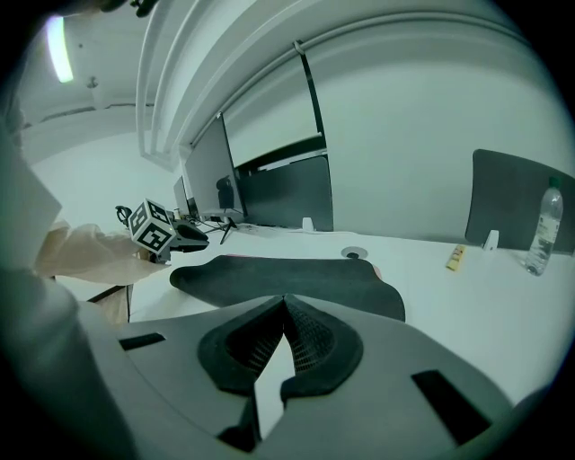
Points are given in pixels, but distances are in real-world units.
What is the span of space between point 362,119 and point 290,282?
27.62 inches

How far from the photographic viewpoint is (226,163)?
0.406 metres

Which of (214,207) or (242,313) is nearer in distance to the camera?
(242,313)

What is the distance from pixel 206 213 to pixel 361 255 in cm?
80.0

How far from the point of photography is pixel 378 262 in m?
0.263

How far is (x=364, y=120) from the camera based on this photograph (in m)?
0.460

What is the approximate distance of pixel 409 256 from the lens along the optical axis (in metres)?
0.253

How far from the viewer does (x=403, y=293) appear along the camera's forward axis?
0.173m

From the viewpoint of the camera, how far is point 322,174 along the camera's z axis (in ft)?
1.289

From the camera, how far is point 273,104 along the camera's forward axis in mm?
677

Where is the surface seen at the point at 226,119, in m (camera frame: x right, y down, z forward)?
(-0.533, -0.961, 0.957)

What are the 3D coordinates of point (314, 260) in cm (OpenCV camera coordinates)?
(6.6, 8.1, 31.6)

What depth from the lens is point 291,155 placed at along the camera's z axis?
2.988 ft

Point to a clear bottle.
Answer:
(543, 225)

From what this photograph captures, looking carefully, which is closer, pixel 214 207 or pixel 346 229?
pixel 214 207

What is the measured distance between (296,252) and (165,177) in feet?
9.097

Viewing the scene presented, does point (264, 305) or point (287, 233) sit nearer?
point (264, 305)

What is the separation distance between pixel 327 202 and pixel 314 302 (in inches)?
14.49
